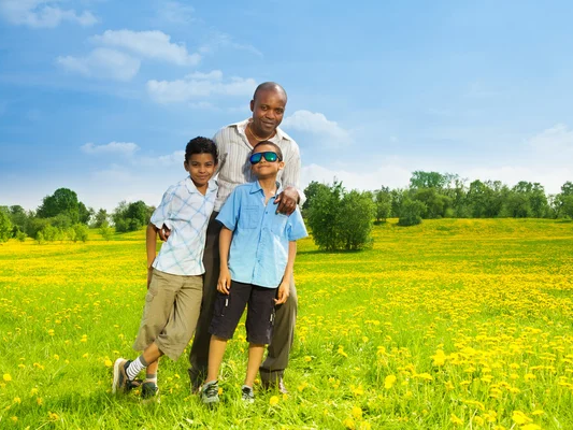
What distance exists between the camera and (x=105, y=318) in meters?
10.1

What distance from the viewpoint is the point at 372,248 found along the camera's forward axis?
48648 mm

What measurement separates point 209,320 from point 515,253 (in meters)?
37.9

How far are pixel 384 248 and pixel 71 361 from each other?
4362 centimetres

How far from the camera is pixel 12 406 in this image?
4.61 m

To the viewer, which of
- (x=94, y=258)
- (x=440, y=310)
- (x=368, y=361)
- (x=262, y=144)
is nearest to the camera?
(x=262, y=144)

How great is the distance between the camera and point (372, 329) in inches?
312

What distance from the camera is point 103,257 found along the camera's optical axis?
38.2 meters

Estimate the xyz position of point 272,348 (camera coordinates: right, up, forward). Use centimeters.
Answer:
(-13, -124, 478)

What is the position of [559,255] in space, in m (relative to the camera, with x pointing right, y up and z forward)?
(18.56, -2.74, 35.43)

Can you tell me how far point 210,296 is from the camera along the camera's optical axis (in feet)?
15.7

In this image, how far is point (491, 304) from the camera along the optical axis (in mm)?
12703

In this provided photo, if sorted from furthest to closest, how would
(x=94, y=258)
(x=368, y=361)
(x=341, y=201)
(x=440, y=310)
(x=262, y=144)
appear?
(x=341, y=201)
(x=94, y=258)
(x=440, y=310)
(x=368, y=361)
(x=262, y=144)

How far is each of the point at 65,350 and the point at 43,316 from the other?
406 cm

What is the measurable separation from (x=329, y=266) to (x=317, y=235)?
1831cm

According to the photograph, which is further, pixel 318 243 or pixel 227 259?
pixel 318 243

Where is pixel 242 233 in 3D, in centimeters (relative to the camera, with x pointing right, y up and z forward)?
(-38, -16, 444)

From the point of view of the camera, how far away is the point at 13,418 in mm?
4243

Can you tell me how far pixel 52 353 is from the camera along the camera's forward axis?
692 cm

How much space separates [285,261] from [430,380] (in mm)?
2021

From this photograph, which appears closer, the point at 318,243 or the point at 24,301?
the point at 24,301

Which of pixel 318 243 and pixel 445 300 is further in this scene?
pixel 318 243

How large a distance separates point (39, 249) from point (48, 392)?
50126 millimetres
